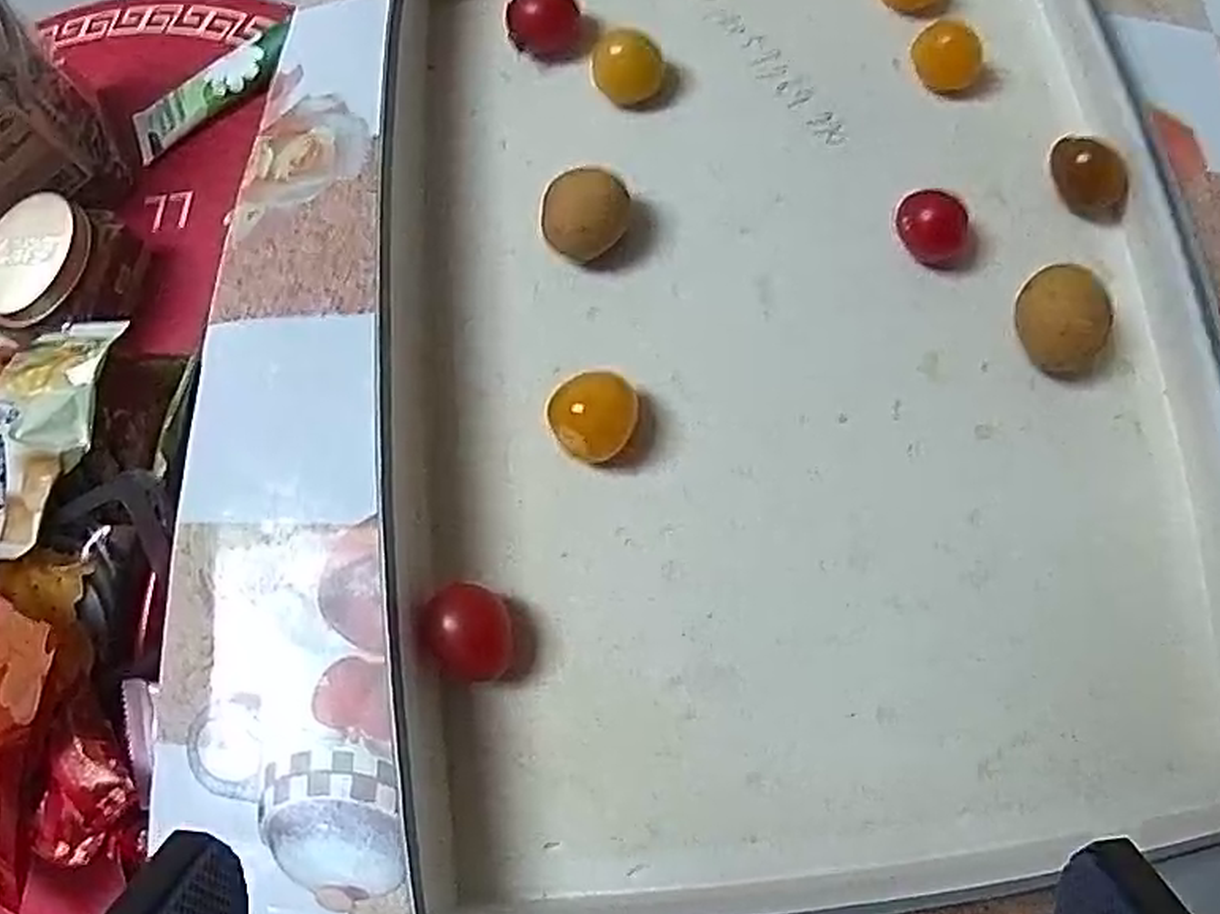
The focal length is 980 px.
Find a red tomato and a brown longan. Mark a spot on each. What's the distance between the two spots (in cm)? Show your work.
Red tomato: pixel (467, 631), depth ≈ 22.6 cm
Brown longan: pixel (1060, 320), depth ≈ 22.5 cm
Difference across the image ≈ 16.6 cm
Depth difference = 22.6 - 22.5 = 0.1 cm
Straight-line distance = sqrt(difference across the image^2 + depth difference^2) = sqrt(16.6^2 + 0.1^2) = 16.6 cm
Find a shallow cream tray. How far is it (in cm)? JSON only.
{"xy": [844, 905], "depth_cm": 19.8}
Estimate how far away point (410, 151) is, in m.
0.255
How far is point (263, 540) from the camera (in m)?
0.258
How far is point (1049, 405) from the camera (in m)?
0.243
